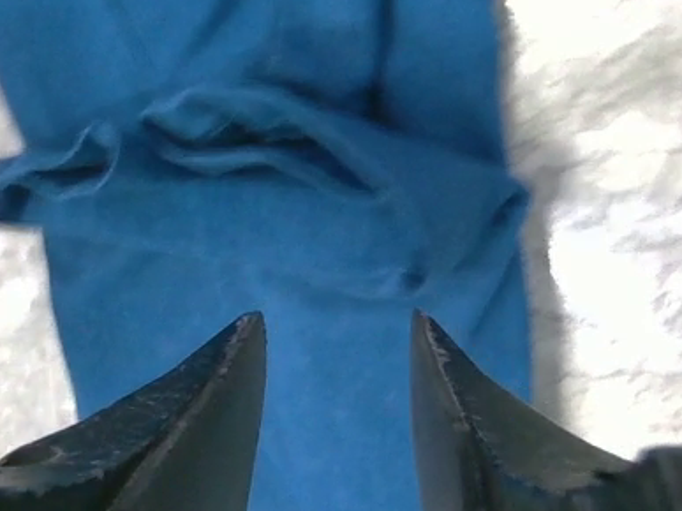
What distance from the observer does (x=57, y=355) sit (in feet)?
1.20

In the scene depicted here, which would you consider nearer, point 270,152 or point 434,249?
point 434,249

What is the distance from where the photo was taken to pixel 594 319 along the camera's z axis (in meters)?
0.21

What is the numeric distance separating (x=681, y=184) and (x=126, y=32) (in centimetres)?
19.5

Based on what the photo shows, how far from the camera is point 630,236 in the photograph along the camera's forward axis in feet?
0.65

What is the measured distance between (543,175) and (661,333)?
0.06 m

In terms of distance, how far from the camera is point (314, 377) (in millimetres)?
253

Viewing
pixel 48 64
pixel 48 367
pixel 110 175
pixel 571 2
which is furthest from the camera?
pixel 48 367

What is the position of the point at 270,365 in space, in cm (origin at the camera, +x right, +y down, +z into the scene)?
(-2.6, 4.1, 25.9)

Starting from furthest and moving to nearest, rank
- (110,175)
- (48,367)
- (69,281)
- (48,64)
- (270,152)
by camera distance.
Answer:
(48,367), (69,281), (48,64), (110,175), (270,152)

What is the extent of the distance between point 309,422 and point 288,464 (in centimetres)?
2.5

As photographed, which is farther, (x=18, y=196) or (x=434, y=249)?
(x=18, y=196)

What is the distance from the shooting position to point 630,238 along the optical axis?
0.652ft

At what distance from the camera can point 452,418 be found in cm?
8.9

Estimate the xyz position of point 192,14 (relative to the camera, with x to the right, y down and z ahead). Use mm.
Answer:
(-49, -80, 229)

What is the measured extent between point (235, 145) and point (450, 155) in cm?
7.4

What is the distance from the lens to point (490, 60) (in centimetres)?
19.4

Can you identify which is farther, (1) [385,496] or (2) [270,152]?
(1) [385,496]

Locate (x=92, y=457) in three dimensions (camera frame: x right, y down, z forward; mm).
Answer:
(-27, 22, 76)

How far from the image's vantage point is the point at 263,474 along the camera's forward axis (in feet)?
0.93

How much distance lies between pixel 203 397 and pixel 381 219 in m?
0.12

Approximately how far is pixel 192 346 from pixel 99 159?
82 mm

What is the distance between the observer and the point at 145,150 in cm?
25.0
